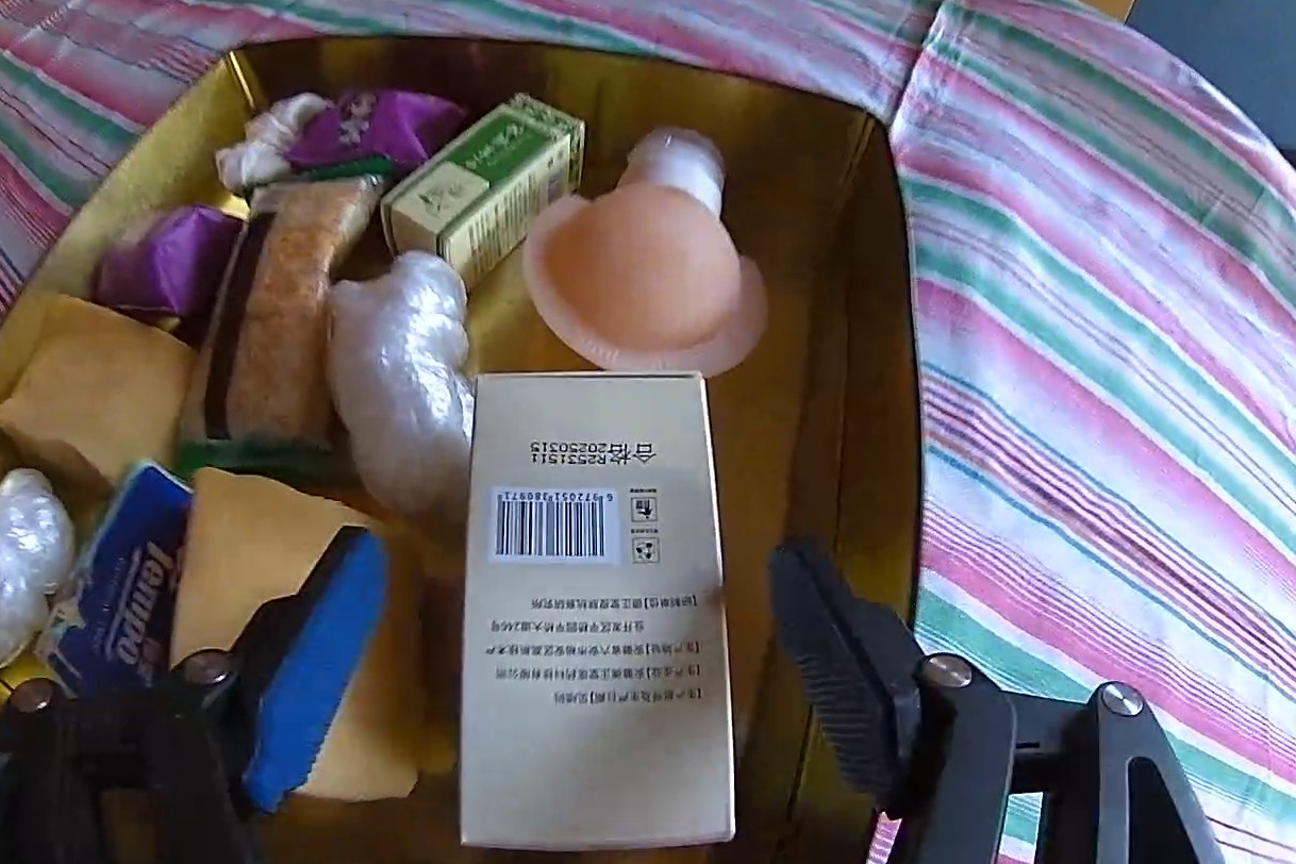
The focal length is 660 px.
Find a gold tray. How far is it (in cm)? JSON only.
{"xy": [882, 361], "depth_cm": 16.6}
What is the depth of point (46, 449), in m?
0.159
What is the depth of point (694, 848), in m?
0.135
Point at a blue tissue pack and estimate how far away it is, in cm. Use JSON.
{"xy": [127, 599], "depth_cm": 13.7}
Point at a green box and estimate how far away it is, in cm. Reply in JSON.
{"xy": [484, 184], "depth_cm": 19.9}
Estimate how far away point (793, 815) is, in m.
0.137
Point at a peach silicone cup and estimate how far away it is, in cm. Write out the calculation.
Pixel: (643, 277)
Opposite edges: (534, 307), (731, 236)
Span in pixels = √((731 − 534)² + (307 − 236)²) = 209 px
Actual span ≈ 6.2 cm
Depth = focal length × actual span ÷ span in pixels = 660 × 6.2 ÷ 209 = 19.6 cm
